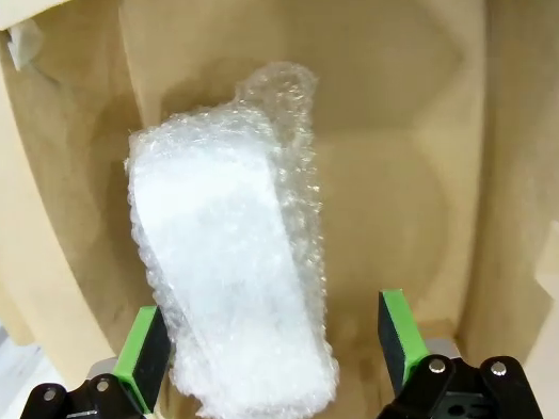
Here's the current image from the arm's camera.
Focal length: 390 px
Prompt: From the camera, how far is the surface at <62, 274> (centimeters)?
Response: ~14.3 centimeters

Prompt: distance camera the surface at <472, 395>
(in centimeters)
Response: ~8.5 centimeters

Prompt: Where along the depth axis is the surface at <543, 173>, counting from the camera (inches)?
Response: ~5.0 inches

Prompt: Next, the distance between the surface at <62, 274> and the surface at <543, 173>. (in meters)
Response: ~0.197 meters

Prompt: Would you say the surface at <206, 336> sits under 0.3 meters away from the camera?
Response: Yes

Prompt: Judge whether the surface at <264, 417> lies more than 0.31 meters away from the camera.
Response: No

